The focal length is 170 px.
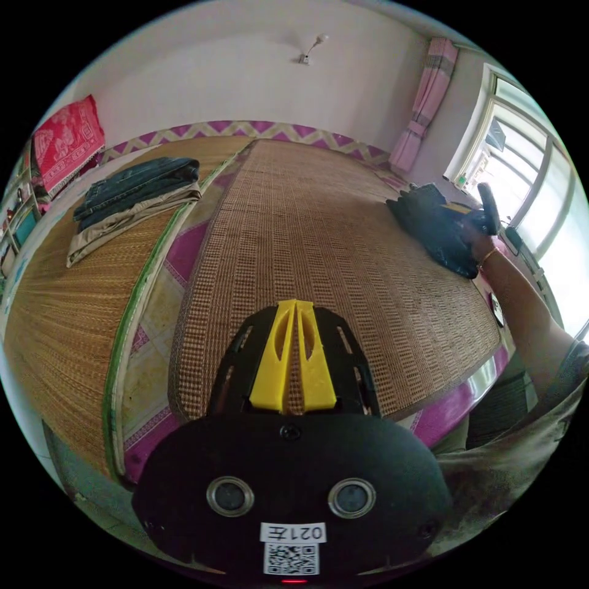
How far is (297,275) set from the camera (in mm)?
305

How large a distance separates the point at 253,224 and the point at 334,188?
44.8 centimetres

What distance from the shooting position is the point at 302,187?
1.780 feet

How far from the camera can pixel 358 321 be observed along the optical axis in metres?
0.278

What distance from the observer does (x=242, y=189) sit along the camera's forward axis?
45.0 cm

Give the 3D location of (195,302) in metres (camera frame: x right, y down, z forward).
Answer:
(-0.154, 0.002, 0.235)

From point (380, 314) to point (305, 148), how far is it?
1.458 metres

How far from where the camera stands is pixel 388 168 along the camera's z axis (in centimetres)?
141.8

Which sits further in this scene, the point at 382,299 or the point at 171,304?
the point at 382,299

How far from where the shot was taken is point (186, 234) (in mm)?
321

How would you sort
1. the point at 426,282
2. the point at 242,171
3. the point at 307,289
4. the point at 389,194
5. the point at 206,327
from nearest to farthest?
the point at 206,327
the point at 307,289
the point at 426,282
the point at 242,171
the point at 389,194

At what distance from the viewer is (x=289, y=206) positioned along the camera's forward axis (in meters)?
0.441

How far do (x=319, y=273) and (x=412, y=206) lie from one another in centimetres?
52.2

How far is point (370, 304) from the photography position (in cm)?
30.5

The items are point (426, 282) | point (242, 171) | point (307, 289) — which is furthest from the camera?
point (242, 171)

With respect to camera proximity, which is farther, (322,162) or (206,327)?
(322,162)

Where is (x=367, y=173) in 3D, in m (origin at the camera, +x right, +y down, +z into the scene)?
(0.488, -0.883, 0.967)

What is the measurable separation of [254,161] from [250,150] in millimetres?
327

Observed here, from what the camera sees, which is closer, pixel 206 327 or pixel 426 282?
pixel 206 327

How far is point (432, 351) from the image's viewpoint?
0.274 meters

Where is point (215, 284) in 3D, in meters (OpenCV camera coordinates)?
(-0.132, -0.026, 0.259)

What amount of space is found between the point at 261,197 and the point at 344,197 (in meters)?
0.320

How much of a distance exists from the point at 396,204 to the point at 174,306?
0.787 metres
